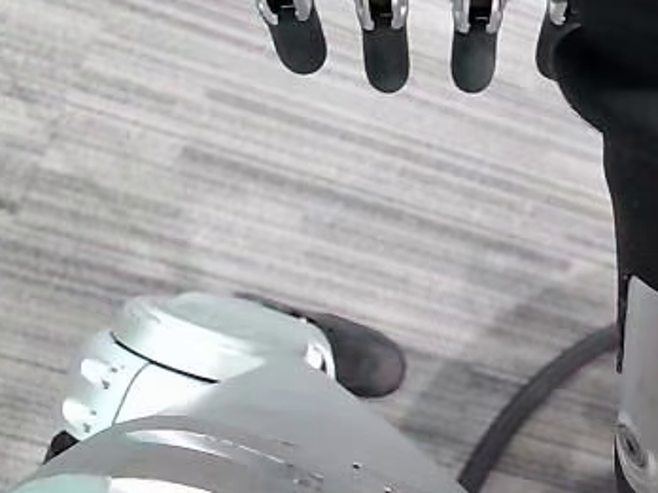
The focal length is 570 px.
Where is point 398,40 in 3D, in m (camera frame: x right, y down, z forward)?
(0.023, -0.069, 0.190)

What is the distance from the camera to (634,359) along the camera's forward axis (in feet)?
0.257

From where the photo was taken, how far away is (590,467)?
1.764ft

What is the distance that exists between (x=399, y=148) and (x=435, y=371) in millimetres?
234

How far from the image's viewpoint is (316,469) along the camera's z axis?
0.145m

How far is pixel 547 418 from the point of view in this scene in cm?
54.7

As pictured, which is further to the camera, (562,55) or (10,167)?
(10,167)

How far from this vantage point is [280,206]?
0.591 metres

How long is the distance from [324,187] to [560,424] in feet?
1.108

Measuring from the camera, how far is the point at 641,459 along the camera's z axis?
84 millimetres

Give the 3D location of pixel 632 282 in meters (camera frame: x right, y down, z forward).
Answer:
(0.041, 0.005, 0.072)

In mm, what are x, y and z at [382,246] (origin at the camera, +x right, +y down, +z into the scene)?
(56, 0, 584)

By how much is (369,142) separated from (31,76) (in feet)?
1.074

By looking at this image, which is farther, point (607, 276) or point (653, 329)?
point (607, 276)

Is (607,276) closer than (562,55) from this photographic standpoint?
No

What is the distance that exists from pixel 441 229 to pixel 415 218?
30 millimetres

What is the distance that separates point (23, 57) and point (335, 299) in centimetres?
38.1

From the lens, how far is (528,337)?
56.6 centimetres

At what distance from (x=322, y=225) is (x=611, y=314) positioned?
12.60 inches

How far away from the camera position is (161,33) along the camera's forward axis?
62.0 centimetres

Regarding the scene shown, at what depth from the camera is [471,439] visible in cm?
54.9
